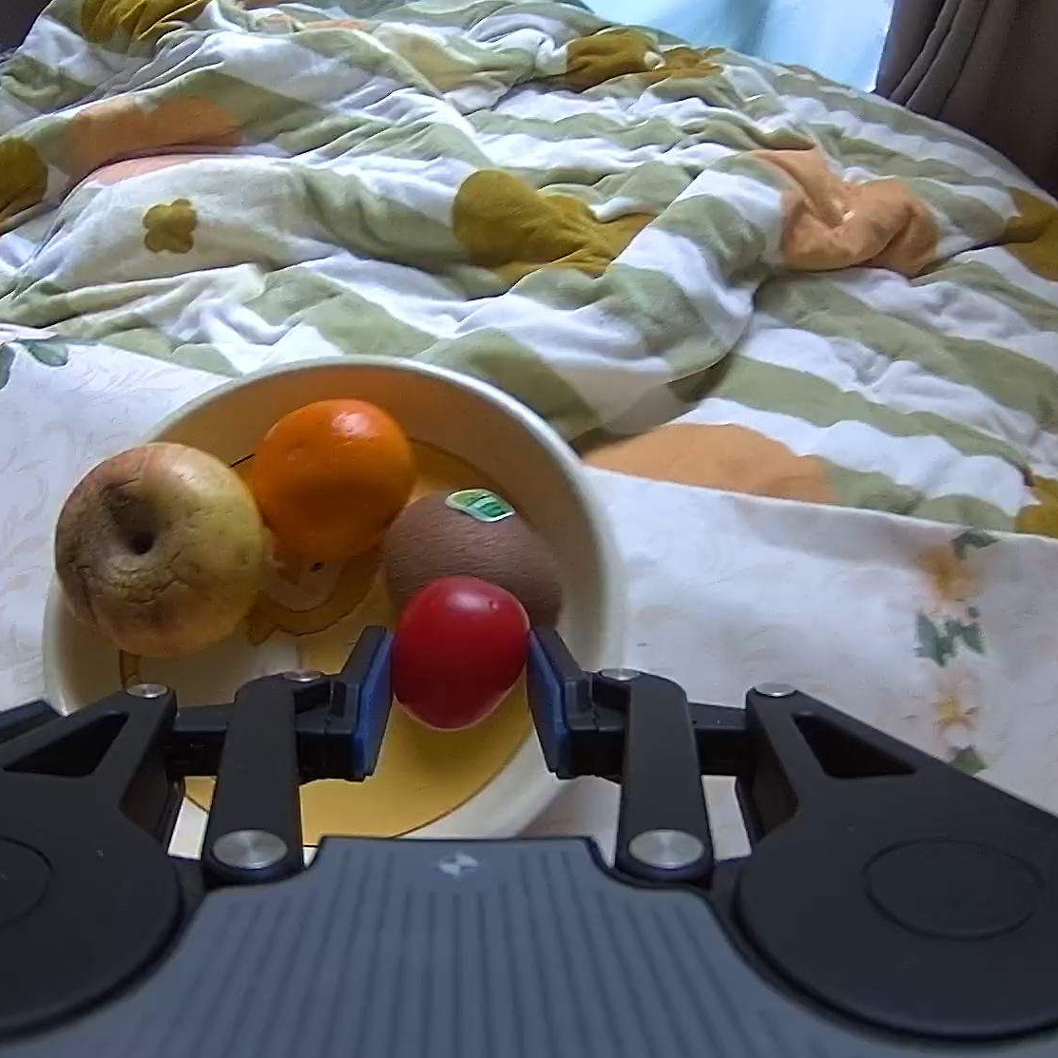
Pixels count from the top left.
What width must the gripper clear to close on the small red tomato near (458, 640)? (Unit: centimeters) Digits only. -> 2.6
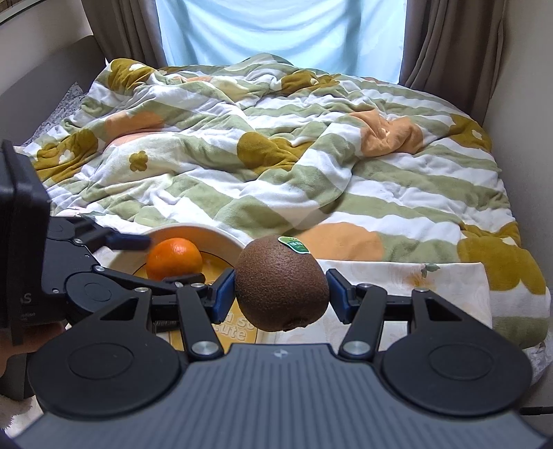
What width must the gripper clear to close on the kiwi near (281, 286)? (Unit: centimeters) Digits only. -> 4.3
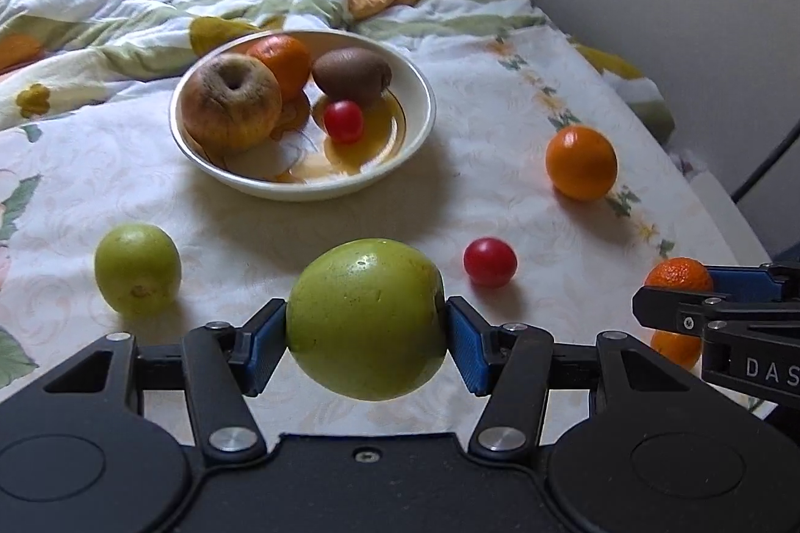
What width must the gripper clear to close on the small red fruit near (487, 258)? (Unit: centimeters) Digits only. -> 3.2
